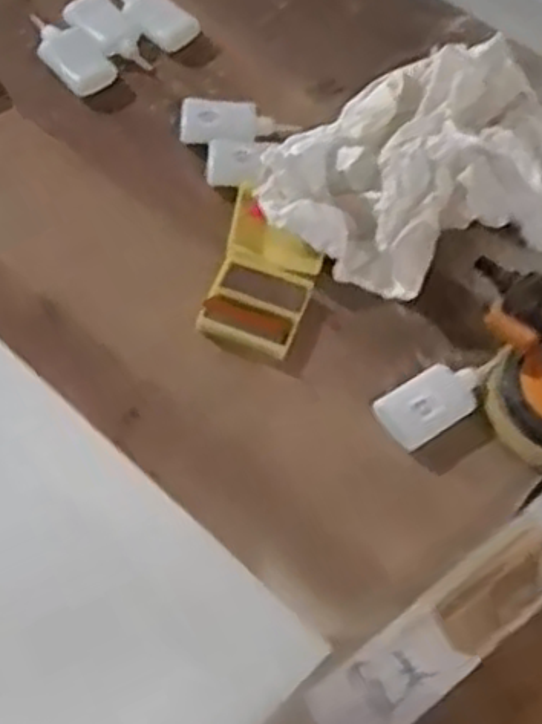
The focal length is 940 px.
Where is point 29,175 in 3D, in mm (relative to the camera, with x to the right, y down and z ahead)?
(-207, -160, 795)

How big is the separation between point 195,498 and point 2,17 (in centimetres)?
54.7

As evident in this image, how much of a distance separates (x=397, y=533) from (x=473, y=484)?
2.71 inches

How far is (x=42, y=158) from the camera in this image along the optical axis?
80.8cm

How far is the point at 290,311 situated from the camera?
2.415 feet

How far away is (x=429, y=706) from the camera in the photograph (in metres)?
0.591

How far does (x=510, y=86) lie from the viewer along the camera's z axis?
85.1 cm

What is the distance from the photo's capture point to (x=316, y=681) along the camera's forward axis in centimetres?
57.8

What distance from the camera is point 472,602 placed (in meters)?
0.601

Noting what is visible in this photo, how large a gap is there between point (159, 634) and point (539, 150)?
508 millimetres

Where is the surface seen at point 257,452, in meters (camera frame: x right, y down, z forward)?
(-0.010, 0.065, 0.677)

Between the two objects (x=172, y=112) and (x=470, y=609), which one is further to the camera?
(x=172, y=112)

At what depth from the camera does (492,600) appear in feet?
1.976

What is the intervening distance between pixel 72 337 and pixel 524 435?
0.346m

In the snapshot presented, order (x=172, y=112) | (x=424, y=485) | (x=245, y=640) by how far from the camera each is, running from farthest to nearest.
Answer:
1. (x=172, y=112)
2. (x=424, y=485)
3. (x=245, y=640)

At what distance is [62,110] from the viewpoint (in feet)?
2.785

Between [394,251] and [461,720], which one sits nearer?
[461,720]

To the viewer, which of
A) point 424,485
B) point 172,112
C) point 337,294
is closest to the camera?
point 424,485

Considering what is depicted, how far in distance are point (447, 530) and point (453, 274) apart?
23.1 centimetres

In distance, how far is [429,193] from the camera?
28.59 inches

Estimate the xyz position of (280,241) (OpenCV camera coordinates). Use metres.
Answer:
(0.008, -0.099, 0.769)

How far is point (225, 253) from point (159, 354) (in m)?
0.104

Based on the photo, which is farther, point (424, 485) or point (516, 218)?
point (516, 218)
